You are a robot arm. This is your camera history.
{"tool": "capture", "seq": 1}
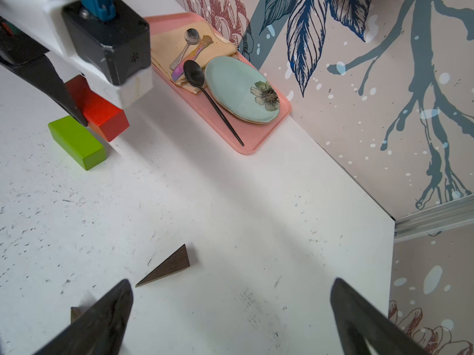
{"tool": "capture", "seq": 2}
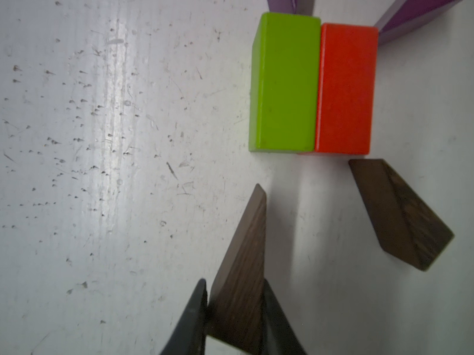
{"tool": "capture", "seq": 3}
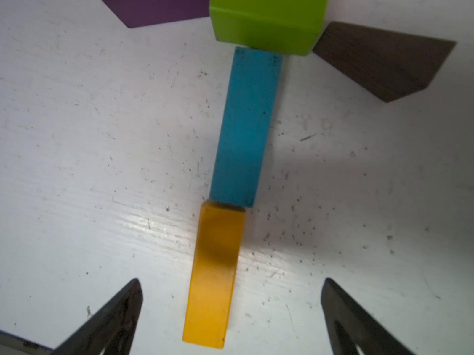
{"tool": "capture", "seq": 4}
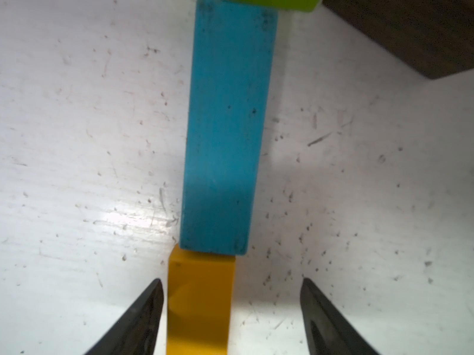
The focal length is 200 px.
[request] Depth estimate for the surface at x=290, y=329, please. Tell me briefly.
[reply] 0.112 meters, roughly.
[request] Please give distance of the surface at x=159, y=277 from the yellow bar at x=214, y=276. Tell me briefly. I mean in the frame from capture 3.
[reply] 0.049 meters
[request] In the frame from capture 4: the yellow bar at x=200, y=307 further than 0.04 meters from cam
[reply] Yes
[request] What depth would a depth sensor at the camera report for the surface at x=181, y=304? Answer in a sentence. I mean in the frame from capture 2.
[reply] I'd say 0.130 meters.
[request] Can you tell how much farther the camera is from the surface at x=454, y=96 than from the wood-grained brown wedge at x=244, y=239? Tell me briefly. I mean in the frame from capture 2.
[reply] 0.061 meters farther.
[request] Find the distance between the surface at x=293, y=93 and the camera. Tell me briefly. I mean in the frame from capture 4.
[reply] Somewhere near 0.089 meters.
